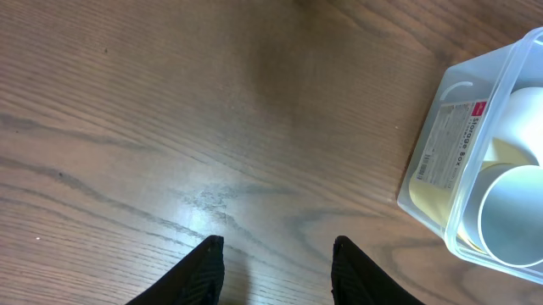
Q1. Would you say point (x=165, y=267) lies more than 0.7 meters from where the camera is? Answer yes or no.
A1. No.

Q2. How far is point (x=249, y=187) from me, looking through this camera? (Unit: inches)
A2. About 11.4 inches.

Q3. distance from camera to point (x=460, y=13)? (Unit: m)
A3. About 0.288 meters.

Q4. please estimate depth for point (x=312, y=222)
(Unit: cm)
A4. About 30.1 centimeters.

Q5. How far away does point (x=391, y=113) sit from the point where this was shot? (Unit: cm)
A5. About 29.5 centimeters.

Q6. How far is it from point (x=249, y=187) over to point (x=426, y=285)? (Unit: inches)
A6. About 9.5 inches.

